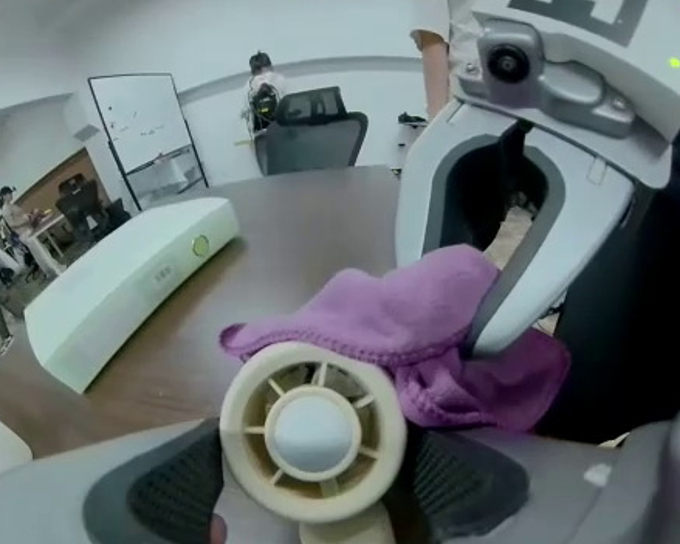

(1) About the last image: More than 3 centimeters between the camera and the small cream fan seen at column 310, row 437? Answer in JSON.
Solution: {"answer": true}
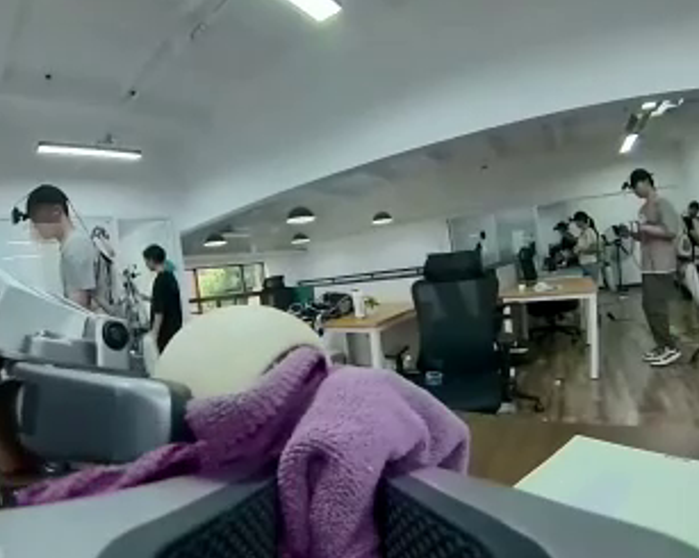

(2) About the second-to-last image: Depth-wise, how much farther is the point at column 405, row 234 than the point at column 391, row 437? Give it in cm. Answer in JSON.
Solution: {"answer_cm": 4.2}
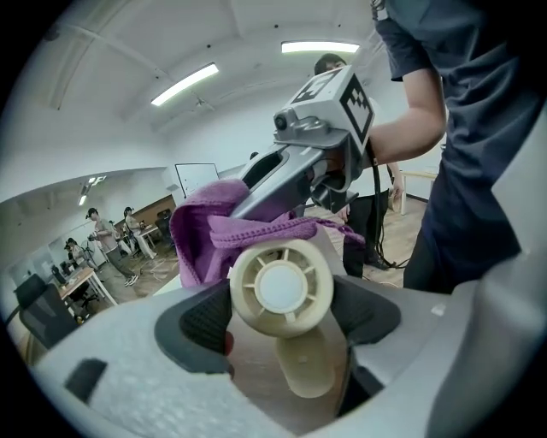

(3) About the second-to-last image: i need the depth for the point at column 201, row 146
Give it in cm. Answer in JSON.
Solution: {"answer_cm": 481.9}
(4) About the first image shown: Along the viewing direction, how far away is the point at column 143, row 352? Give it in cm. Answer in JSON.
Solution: {"answer_cm": 19.1}
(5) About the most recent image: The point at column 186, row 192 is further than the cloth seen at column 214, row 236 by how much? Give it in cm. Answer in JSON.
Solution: {"answer_cm": 191.2}
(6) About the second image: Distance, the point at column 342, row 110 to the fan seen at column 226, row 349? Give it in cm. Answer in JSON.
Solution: {"answer_cm": 372.5}
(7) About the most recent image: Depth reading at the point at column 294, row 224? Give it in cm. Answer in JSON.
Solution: {"answer_cm": 8.8}
